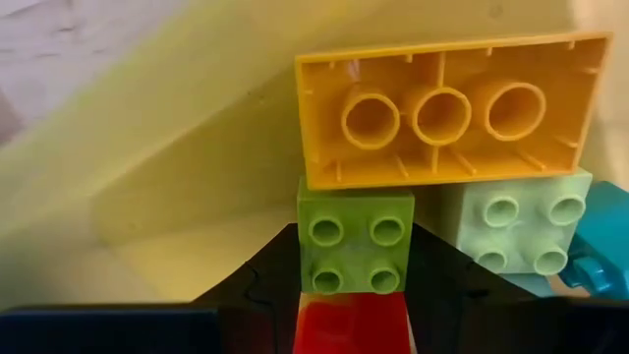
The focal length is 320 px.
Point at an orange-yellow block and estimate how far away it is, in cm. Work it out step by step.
Position in the image: (466, 111)
Opposite edges: (301, 124), (592, 102)
Apparent span = √((592 - 301)² + (124 - 102)²) = 292 px
Actual span ≈ 6.4 cm
Distance from the camera = focal length · actual span / apparent span = 320 · 6.4 / 292 = 7.0 cm
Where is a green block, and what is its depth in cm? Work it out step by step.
Position in the image: (355, 221)
Opposite edges: (299, 235), (409, 246)
Apparent span = √((409 - 299)² + (246 - 235)²) = 111 px
Actual span ≈ 3.0 cm
Distance from the camera = focal length · actual span / apparent span = 320 · 3.0 / 111 = 8.6 cm
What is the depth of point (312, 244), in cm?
8.5
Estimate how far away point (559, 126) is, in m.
0.07
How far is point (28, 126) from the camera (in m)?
0.10
